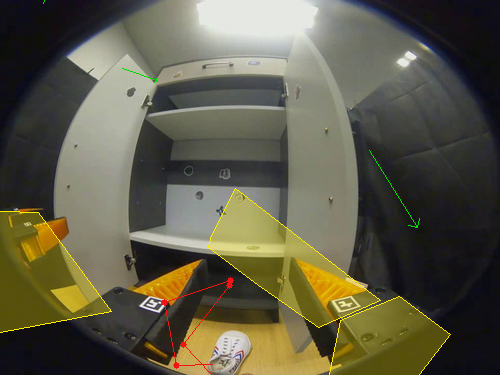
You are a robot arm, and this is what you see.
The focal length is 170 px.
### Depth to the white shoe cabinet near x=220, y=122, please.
527 millimetres

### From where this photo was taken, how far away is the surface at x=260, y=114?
458 millimetres

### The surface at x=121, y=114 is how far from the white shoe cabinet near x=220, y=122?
318 millimetres

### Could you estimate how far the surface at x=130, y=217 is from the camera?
432 millimetres

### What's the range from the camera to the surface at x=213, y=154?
675 millimetres

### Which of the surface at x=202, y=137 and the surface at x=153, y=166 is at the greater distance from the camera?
the surface at x=202, y=137

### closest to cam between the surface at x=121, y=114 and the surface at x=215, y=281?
the surface at x=121, y=114

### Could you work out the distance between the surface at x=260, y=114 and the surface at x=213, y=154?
294 millimetres

